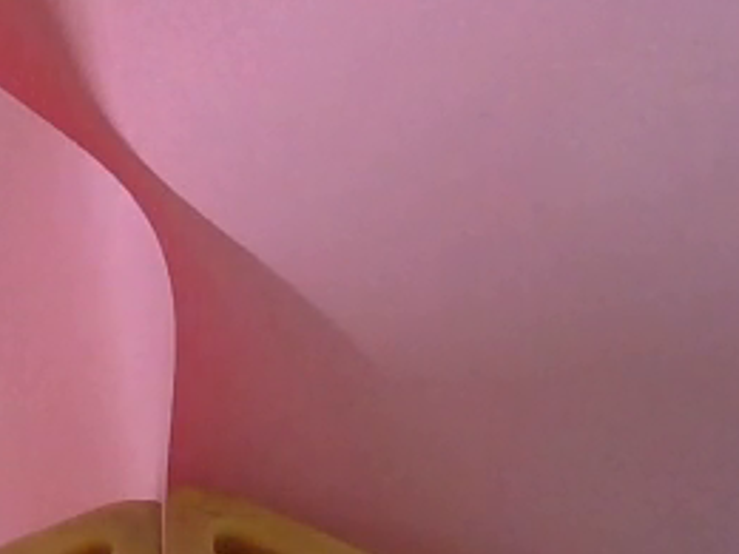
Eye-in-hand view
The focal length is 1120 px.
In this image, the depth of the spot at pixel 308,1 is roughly 8.0 centimetres.
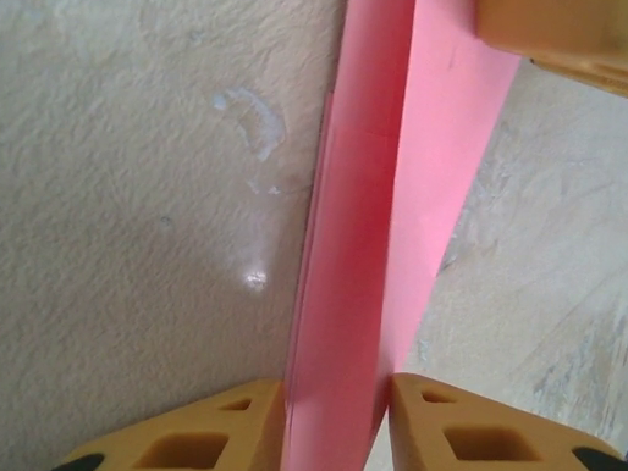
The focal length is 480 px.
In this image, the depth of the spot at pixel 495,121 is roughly 12.8 centimetres.
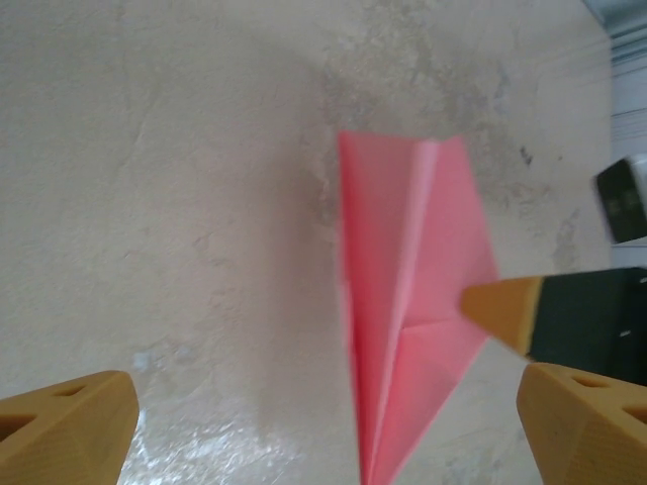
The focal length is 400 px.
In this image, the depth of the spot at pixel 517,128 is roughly 43.3 centimetres.
